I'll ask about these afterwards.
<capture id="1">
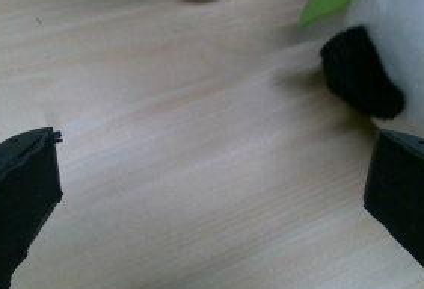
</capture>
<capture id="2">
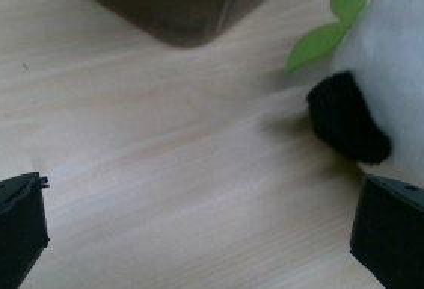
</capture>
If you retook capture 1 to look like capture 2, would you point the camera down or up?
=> up
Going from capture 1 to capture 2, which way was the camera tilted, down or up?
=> up
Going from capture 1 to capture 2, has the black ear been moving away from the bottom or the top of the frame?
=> the top
